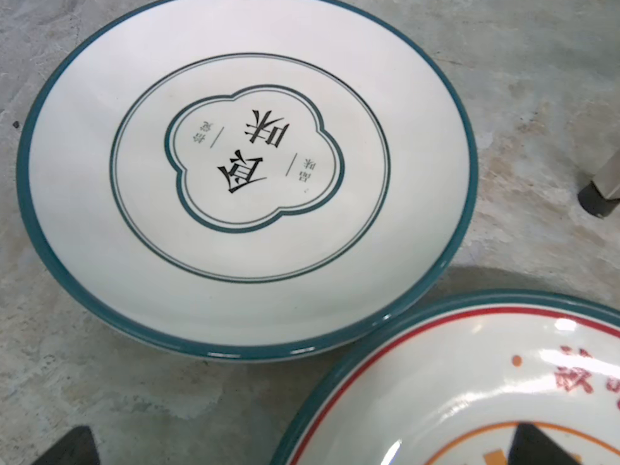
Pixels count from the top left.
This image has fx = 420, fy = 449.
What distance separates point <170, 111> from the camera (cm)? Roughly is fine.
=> 22cm
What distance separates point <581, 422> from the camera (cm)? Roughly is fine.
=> 16cm
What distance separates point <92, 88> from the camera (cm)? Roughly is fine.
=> 21cm
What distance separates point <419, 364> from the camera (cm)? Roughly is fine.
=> 16cm
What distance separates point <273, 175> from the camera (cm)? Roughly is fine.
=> 20cm
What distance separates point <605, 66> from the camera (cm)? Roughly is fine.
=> 27cm
